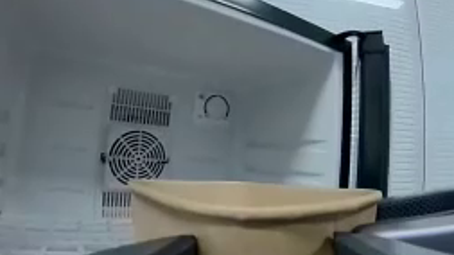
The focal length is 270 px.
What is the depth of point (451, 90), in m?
0.927
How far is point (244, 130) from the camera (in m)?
0.464
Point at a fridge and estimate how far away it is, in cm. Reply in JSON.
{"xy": [69, 67], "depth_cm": 32.4}
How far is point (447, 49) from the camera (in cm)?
95.2
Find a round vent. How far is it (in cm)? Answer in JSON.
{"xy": [137, 155], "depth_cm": 36.4}
